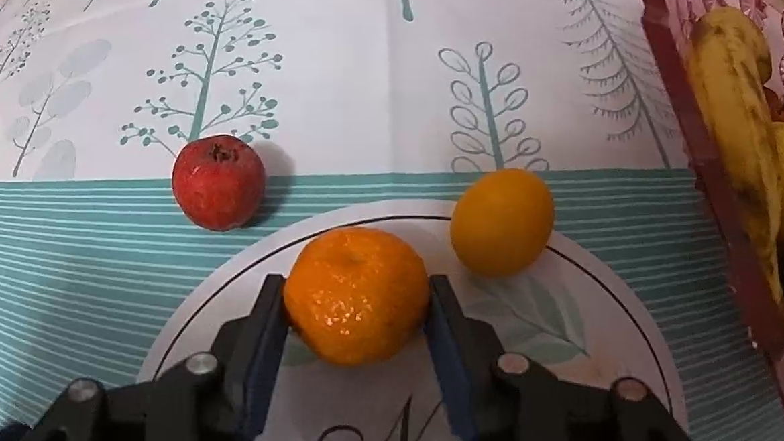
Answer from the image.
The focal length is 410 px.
the dimpled orange mandarin grasp width = 3.7 centimetres.
viewer distance to the dimpled orange mandarin = 10.0 centimetres.
the red fruit located at [218, 178] depth from viewpoint = 12.6 centimetres.
